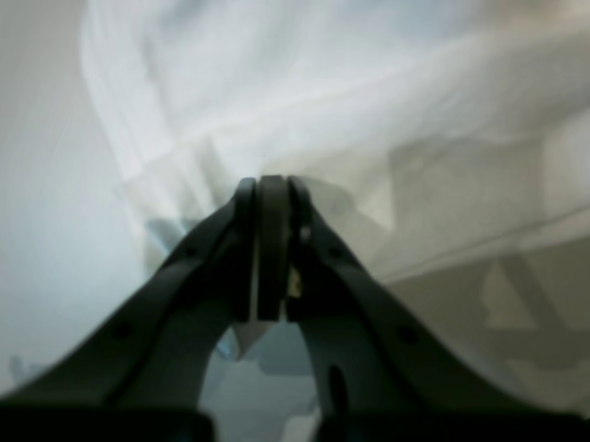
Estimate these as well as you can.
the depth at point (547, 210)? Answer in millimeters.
134 mm
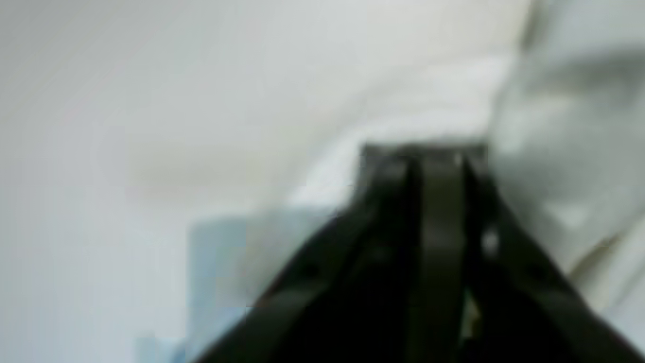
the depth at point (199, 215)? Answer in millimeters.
121 mm
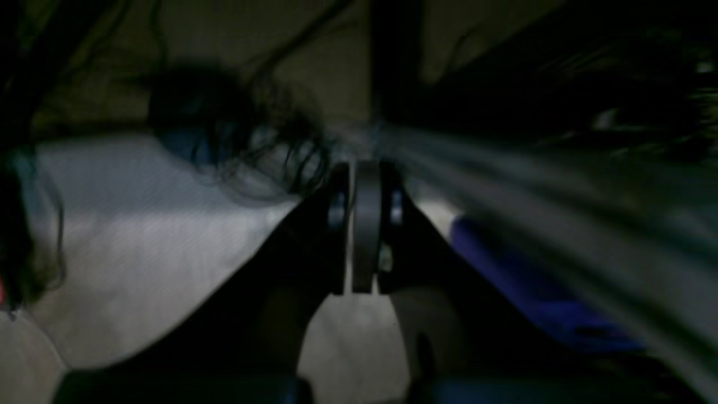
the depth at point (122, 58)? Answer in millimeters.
308 mm
